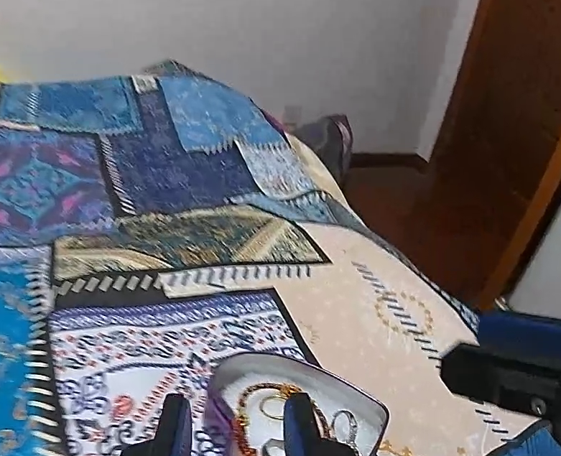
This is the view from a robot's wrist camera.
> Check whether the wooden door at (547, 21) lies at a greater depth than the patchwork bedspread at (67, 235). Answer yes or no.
yes
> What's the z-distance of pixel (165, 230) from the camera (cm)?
41
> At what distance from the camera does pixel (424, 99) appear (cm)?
209
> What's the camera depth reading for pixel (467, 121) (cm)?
195
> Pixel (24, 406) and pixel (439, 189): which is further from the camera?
pixel (439, 189)
